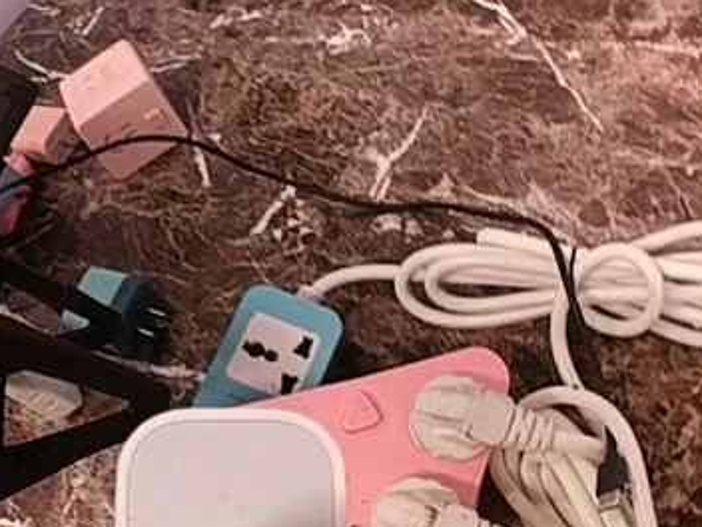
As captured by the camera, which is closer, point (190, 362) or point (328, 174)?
point (190, 362)

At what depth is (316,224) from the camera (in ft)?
1.261

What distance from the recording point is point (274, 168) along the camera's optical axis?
414 mm

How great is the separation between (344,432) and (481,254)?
10.3 cm

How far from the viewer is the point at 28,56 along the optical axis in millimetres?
574

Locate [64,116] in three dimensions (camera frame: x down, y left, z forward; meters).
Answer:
(-0.108, 0.209, 0.463)

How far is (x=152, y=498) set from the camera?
7.4 centimetres

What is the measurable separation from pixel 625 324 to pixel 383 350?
0.383 ft

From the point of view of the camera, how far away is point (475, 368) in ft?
0.904

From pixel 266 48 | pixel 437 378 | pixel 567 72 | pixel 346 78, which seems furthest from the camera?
pixel 266 48

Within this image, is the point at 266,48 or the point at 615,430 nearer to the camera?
the point at 615,430

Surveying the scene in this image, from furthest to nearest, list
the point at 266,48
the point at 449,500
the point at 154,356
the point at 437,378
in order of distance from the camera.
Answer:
the point at 266,48 > the point at 154,356 > the point at 437,378 > the point at 449,500

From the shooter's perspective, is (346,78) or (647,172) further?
(346,78)

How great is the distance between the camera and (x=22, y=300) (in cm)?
41.5

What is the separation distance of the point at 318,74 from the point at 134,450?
400 mm

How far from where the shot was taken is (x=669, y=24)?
38.9 centimetres

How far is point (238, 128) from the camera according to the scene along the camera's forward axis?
44.1 cm

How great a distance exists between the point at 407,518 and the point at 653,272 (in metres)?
0.136

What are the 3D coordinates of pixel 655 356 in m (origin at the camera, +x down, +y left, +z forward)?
(0.043, -0.142, 0.295)

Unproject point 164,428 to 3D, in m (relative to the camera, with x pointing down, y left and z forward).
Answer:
(0.019, 0.021, 0.076)

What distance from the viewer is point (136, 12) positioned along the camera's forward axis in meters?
0.555

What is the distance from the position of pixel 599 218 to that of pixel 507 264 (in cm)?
7.3

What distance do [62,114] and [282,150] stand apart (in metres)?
0.177
